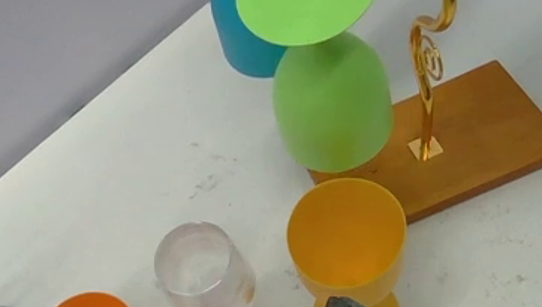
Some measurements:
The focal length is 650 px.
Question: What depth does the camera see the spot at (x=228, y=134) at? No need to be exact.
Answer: Approximately 734 millimeters.

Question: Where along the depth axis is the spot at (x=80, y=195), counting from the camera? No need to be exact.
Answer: The depth is 721 millimeters.

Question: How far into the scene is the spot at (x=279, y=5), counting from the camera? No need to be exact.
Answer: Maybe 369 millimeters.

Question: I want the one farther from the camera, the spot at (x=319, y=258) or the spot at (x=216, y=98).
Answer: I'd go with the spot at (x=216, y=98).

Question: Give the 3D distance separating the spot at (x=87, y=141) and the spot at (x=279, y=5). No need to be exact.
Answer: Straight line: 456 millimeters.

